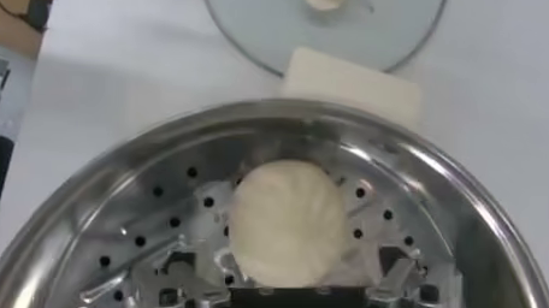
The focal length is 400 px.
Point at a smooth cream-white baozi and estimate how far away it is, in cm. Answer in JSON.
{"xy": [289, 236], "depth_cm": 22.3}
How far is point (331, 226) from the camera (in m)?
0.228
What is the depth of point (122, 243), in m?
0.256
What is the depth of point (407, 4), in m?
0.429
